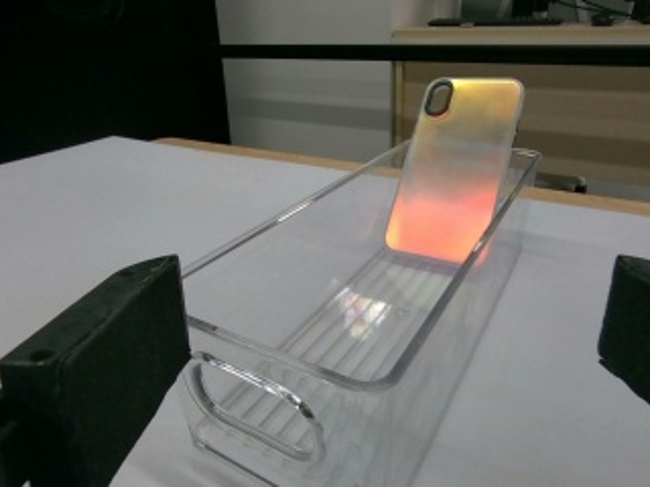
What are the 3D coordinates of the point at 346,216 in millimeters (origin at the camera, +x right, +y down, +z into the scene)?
(14, -17, 275)

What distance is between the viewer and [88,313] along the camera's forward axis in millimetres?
67

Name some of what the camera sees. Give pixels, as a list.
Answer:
- clear tray [258,404]

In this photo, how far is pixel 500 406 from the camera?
0.192 metres

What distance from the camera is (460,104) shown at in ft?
1.056

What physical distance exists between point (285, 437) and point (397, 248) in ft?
0.538

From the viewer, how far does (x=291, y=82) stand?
167.7 cm

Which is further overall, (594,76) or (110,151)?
(594,76)

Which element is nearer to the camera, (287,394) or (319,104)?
(287,394)

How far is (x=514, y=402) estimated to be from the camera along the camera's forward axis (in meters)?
0.193

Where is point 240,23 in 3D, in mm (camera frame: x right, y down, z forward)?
(-304, -801, 1616)

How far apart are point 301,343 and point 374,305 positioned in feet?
0.176

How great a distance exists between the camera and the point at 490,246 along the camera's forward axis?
193 mm

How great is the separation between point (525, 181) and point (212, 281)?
0.606 ft

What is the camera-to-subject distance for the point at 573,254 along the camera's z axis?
0.312m

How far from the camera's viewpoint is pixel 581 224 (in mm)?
355

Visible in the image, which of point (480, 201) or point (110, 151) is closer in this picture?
point (480, 201)

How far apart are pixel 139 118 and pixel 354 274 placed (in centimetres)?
136.8
